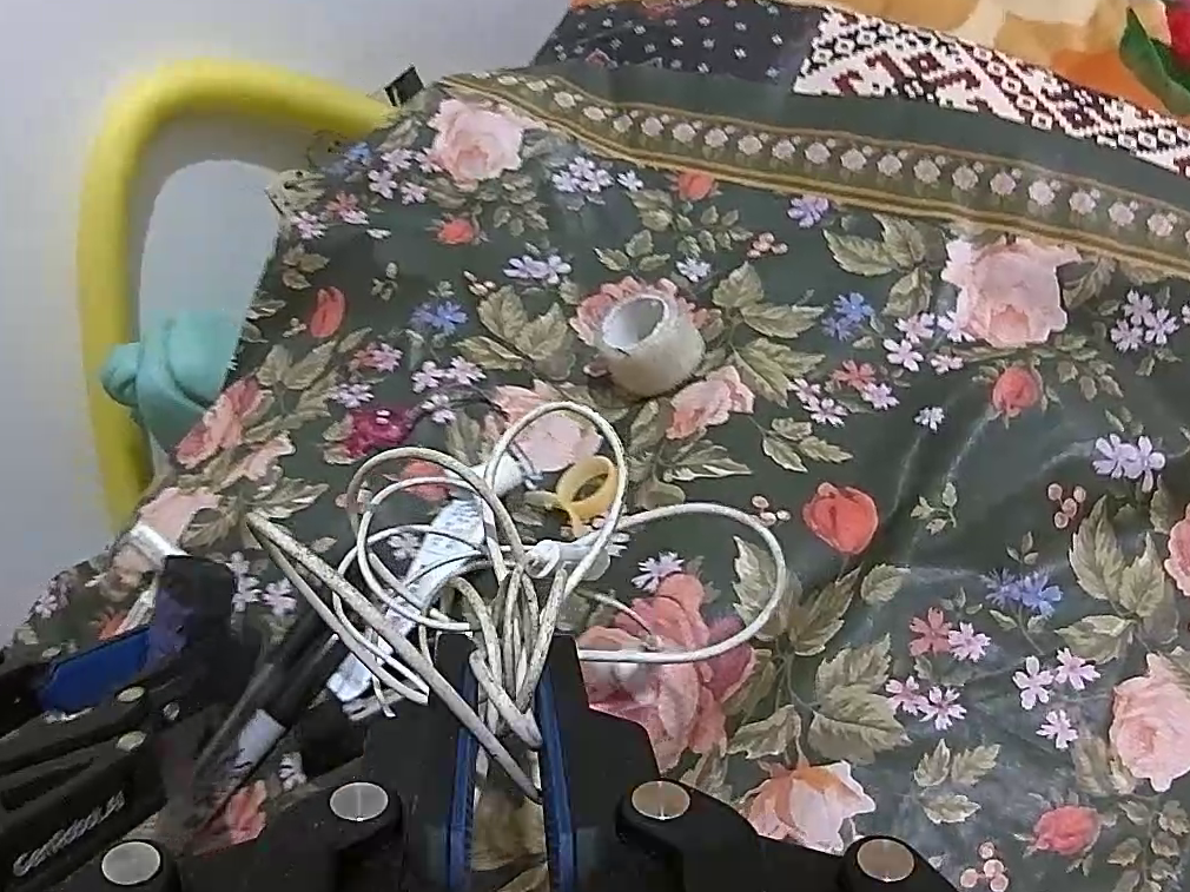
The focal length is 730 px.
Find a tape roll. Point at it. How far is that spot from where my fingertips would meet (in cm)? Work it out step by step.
Where the fingertips would meet: at (497, 681), depth ≈ 12.9 cm
Tape roll: at (647, 337), depth ≈ 27.4 cm
Ahead = object depth − fingertip depth = 27.4 − 12.9 = 14.5 cm
Right of the fingertips ≈ 5.9 cm
Down from the fingertips ≈ -9.2 cm
Total distance = √(ahead² + right² + down²) = √(14.5² + 5.9² + (-9.2)²) = 18.2 cm
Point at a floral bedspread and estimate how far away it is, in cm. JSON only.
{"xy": [1086, 428], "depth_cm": 18.8}
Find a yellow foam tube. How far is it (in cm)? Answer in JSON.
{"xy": [209, 87], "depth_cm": 74.6}
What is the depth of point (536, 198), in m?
0.348
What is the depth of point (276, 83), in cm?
80.5
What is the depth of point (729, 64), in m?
0.324
